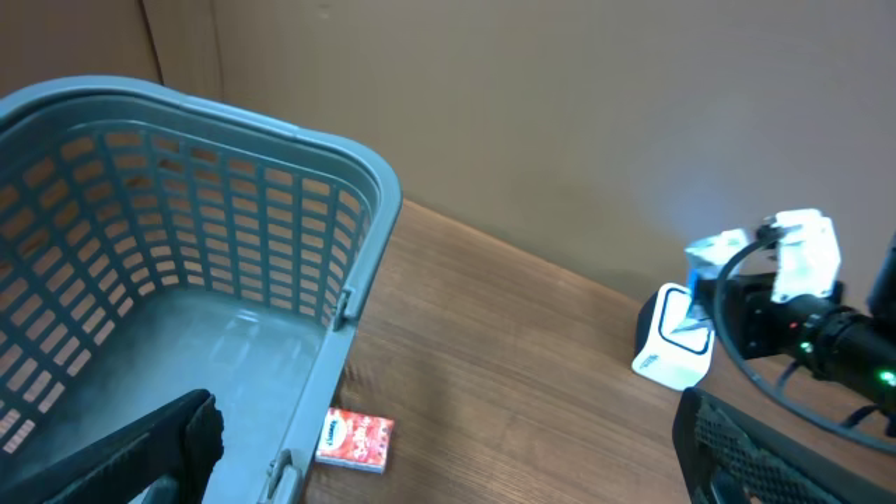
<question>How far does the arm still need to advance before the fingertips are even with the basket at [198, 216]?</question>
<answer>0.350 meters or so.</answer>
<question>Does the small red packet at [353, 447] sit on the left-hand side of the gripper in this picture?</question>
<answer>yes</answer>
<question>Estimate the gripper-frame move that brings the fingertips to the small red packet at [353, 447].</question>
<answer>It's 0.099 meters to the left, 0.314 meters down and 0.261 meters forward.</answer>
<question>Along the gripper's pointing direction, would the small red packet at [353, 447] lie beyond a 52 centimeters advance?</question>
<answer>no</answer>
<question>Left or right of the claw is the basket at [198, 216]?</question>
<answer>left</answer>
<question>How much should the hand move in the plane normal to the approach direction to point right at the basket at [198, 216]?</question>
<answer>The sideways and vertical offset from the gripper's axis to the basket at [198, 216] is 0.251 meters to the left and 0.093 meters down.</answer>
